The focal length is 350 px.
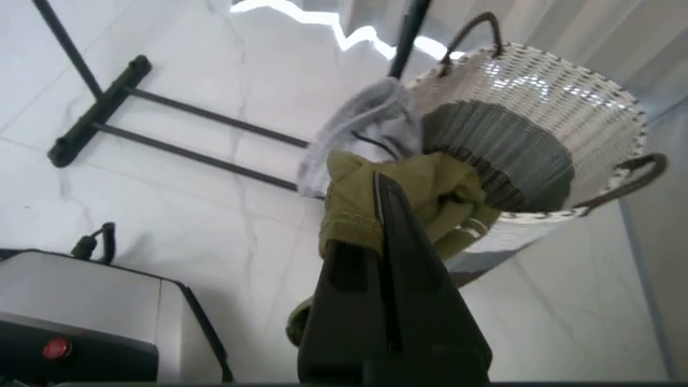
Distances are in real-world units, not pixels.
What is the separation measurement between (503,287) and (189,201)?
2.668 ft

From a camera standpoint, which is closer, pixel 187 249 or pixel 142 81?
pixel 187 249

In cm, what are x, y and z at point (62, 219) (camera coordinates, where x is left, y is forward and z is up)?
(64.2, 79.8, -6.0)

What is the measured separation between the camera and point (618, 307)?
34.97 inches

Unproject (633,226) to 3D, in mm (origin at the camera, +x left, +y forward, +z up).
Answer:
(-851, 996, -95)

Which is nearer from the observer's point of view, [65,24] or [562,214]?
[562,214]

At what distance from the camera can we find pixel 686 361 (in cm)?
79.8

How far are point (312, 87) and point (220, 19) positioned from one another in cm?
42.6

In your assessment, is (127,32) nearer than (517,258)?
No

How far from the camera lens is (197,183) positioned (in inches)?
35.07

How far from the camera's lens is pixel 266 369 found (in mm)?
710

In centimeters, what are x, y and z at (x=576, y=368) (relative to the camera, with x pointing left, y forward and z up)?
(-54.8, 79.7, -40.5)

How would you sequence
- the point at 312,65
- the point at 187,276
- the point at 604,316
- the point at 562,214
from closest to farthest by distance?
the point at 562,214
the point at 187,276
the point at 604,316
the point at 312,65

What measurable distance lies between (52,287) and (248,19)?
104.5 cm

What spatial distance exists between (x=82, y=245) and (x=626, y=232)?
53.40 inches

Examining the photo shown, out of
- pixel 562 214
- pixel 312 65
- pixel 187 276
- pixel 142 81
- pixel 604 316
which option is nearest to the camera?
pixel 562 214

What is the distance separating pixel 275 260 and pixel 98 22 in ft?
3.24

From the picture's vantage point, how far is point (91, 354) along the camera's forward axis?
1.526ft

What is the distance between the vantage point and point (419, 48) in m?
1.28

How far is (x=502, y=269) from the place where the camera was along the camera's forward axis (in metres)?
0.90

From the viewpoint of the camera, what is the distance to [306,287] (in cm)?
80.1

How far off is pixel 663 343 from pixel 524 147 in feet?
1.99

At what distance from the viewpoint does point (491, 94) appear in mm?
728
